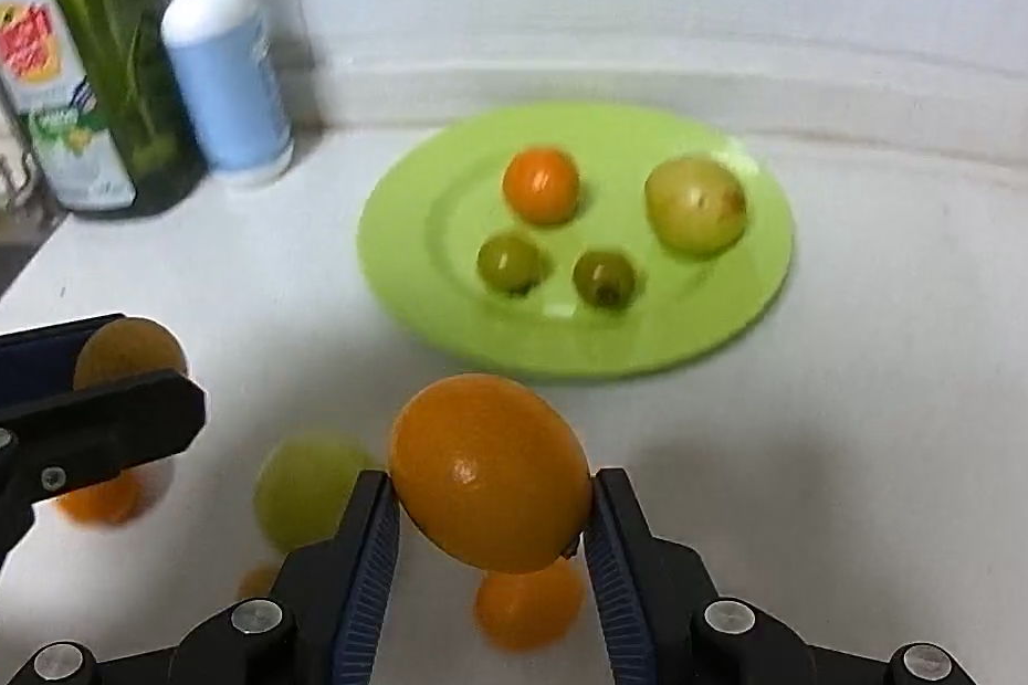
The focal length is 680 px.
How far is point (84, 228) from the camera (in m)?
0.42
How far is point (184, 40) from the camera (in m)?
0.35
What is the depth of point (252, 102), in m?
0.39
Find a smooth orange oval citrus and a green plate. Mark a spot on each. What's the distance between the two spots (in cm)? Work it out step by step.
Smooth orange oval citrus: at (521, 609), depth ≈ 19.2 cm
Green plate: at (434, 210), depth ≈ 36.7 cm
Offset in the image plane ≈ 14.8 cm
Depth offset = 36.7 − 19.2 = 17.5 cm
Distance = √(offset in the image plane² + depth offset²) = √(14.8² + 17.5²) = 22.9 cm
